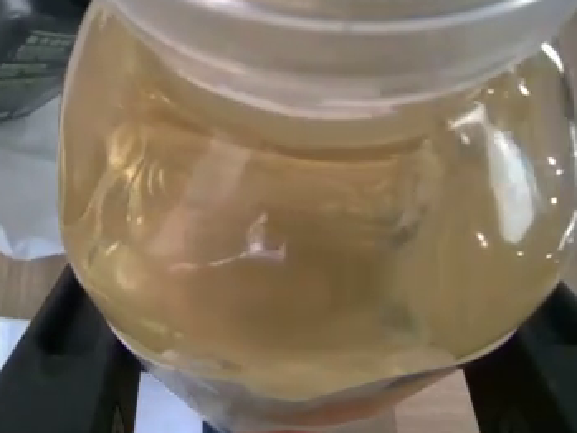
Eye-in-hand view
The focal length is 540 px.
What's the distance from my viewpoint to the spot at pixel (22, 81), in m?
Approx. 0.193 m.
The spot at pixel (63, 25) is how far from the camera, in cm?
Approx. 16.7 cm.
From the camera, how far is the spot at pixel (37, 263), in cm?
Approx. 24.4 cm.
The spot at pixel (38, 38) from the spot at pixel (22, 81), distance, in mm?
Approx. 35 mm.
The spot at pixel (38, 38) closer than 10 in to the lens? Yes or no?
Yes.
